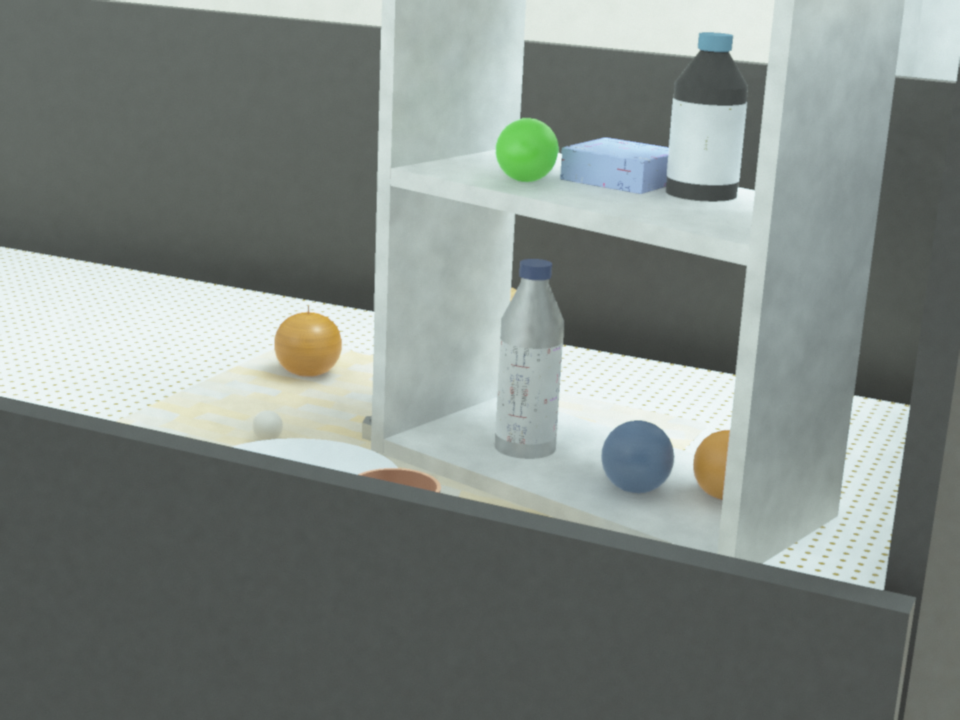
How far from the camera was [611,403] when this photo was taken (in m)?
1.664

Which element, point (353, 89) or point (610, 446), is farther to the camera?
point (353, 89)

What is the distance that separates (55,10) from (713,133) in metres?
1.173

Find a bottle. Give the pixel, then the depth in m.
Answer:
[529,367], 1.427 m

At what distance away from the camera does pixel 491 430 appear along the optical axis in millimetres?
1524

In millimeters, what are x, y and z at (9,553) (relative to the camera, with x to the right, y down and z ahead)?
(-306, 126, 987)

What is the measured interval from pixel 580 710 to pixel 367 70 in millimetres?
1260

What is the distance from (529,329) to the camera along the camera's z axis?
141.6 centimetres

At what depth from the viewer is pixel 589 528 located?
0.826 m

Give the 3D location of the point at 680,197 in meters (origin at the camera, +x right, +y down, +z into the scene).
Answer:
(0.176, -0.143, 1.335)

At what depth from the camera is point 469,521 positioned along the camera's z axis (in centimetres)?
83.7

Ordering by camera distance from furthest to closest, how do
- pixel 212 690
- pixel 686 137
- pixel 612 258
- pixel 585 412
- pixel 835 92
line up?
1. pixel 612 258
2. pixel 585 412
3. pixel 686 137
4. pixel 835 92
5. pixel 212 690

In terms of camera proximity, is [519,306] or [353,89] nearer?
[519,306]

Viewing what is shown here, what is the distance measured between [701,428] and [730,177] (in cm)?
36.0

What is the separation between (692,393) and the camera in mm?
1709

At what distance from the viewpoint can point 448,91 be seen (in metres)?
1.441

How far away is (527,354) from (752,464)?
27.3cm

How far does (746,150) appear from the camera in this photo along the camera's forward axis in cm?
177.7
